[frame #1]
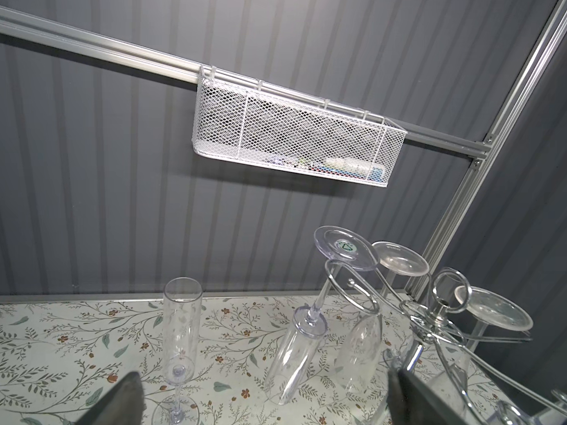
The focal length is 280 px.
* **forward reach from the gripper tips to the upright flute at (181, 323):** 0.187 metres
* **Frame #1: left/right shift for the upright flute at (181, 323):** 0.099 metres left
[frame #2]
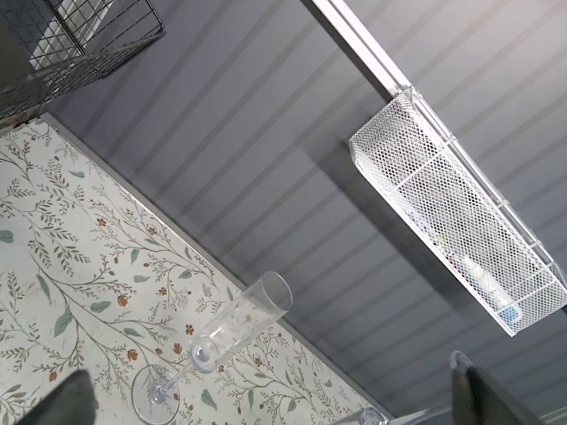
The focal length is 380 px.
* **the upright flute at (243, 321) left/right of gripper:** Left
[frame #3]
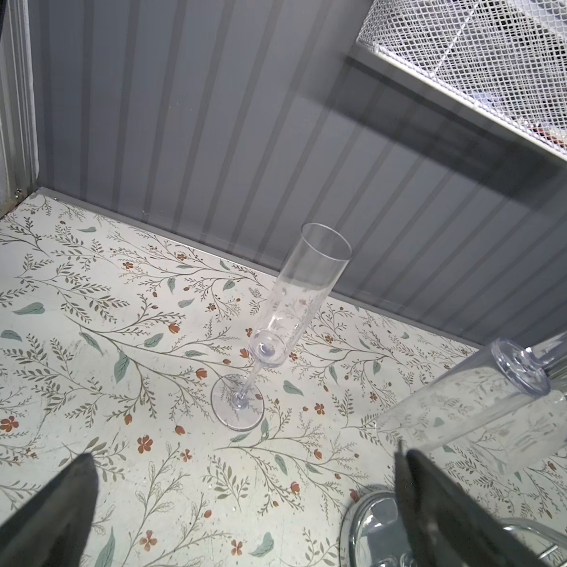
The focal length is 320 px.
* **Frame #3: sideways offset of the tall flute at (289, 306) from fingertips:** 0.040 metres right
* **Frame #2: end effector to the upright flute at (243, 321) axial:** 0.235 metres
